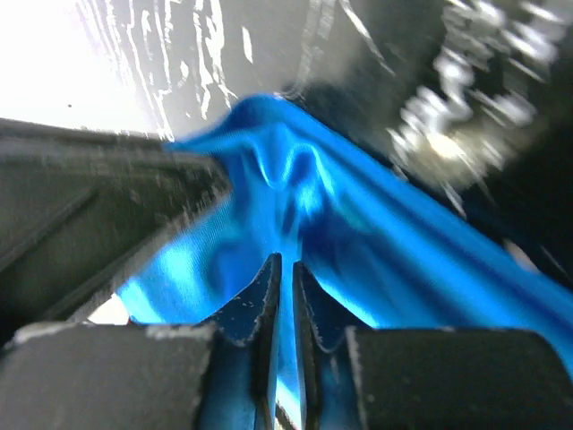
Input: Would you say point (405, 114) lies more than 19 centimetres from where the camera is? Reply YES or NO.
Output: NO
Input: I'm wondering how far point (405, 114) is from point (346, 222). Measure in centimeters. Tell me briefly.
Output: 3.7 centimetres
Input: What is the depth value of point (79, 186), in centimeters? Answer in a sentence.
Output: It's roughly 8.7 centimetres from the lens.
